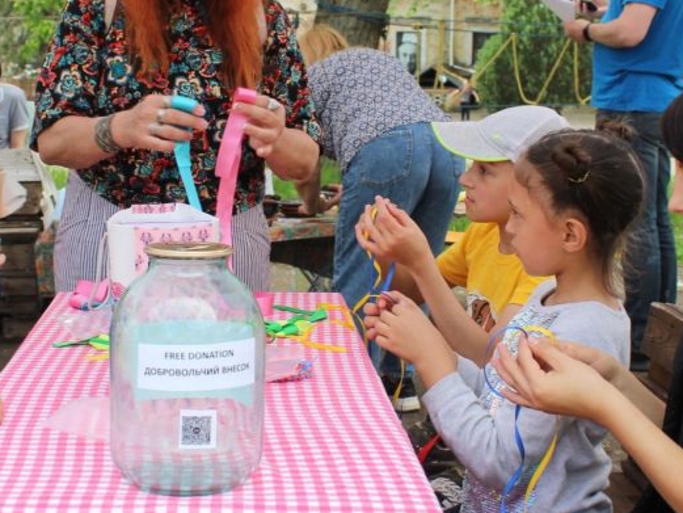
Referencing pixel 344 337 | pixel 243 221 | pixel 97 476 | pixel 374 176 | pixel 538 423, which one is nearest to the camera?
pixel 97 476

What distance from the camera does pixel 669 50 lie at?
4879mm

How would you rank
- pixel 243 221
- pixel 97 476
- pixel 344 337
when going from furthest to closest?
pixel 243 221
pixel 344 337
pixel 97 476

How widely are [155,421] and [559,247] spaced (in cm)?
100

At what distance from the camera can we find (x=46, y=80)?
2.59m

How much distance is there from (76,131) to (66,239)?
35 centimetres

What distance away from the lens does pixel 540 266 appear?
217 centimetres

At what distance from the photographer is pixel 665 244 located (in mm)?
4871

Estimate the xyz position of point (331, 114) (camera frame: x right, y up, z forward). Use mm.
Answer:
(-41, 546, 4295)

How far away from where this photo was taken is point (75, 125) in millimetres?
2484

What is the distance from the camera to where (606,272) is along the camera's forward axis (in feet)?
7.12

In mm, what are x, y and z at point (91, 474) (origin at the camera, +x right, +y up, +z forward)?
(-337, -293, 1494)

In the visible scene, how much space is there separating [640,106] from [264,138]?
3.06 m

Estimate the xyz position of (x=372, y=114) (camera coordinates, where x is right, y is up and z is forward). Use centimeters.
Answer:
(12, 53, 416)

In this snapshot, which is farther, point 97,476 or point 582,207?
point 582,207

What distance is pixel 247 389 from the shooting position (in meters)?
1.46

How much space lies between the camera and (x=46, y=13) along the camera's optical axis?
899cm

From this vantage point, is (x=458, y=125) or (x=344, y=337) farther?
(x=458, y=125)

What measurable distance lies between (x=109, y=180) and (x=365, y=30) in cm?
474

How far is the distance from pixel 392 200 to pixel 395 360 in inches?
29.3

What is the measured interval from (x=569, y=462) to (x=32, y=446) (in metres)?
0.97

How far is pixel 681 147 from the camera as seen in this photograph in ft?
5.73

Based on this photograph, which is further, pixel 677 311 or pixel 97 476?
pixel 677 311
